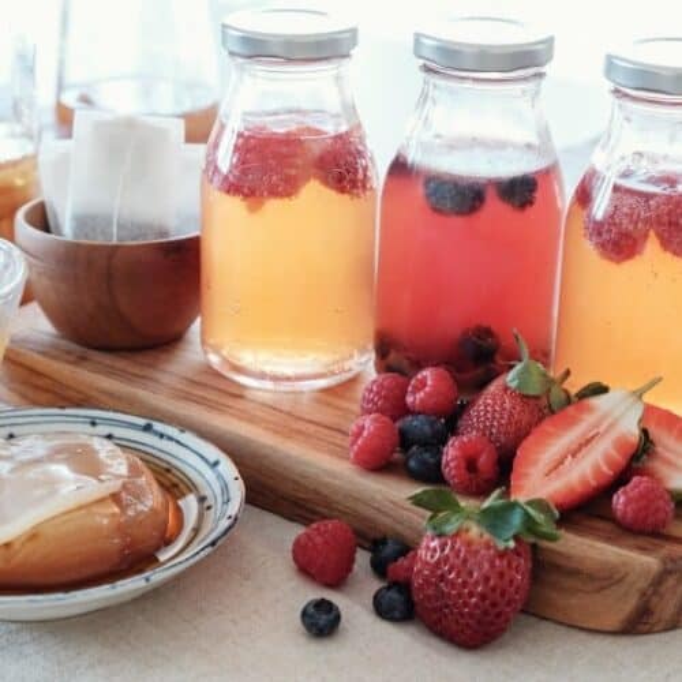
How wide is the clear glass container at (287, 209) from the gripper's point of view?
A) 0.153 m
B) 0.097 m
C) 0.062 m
C) 0.062 m
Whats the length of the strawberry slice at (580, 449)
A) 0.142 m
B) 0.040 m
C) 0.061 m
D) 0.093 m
C) 0.061 m
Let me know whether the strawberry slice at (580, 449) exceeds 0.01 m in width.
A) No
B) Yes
B) Yes
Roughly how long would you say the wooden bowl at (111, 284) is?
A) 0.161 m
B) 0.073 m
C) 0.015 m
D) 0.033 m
B) 0.073 m
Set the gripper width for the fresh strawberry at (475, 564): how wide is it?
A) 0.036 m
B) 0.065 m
A) 0.036 m
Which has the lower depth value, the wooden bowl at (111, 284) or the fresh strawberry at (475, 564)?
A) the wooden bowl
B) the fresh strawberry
B) the fresh strawberry
